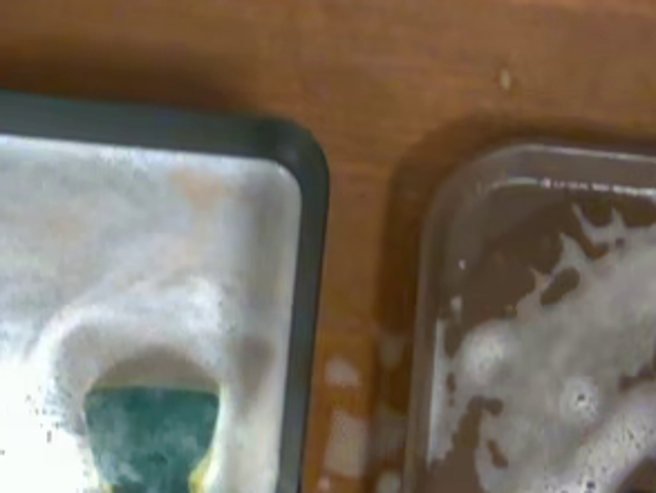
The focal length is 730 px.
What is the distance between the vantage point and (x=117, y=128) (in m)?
0.291

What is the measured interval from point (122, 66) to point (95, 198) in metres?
0.062

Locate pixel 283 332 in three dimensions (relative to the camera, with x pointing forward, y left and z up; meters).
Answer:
(0.301, 0.019, -0.036)

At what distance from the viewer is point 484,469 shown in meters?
0.302

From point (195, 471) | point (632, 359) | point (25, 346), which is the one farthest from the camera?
point (632, 359)

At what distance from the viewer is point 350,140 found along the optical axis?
1.061 ft

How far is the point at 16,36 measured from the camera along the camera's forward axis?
0.317m

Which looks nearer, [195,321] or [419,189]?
[195,321]

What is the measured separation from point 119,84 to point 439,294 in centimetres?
16.7

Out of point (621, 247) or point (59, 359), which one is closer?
point (59, 359)

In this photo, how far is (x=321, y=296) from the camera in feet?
1.017

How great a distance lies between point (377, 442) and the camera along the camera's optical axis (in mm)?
302

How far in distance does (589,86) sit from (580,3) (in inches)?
1.55

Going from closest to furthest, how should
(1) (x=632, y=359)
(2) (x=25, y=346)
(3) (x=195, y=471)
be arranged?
1. (3) (x=195, y=471)
2. (2) (x=25, y=346)
3. (1) (x=632, y=359)

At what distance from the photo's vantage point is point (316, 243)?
28.6cm

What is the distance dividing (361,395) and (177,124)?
0.134 metres

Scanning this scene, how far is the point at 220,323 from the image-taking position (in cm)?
29.9

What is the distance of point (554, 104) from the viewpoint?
1.099 ft

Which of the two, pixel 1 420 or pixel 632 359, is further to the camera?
pixel 632 359

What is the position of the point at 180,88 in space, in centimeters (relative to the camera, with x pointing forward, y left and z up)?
(32.0, 6.6, 7.0)

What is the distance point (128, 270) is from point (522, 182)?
6.78 inches

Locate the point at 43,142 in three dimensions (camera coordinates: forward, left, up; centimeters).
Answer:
(30.3, 12.2, 4.5)

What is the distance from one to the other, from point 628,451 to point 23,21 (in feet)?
1.050
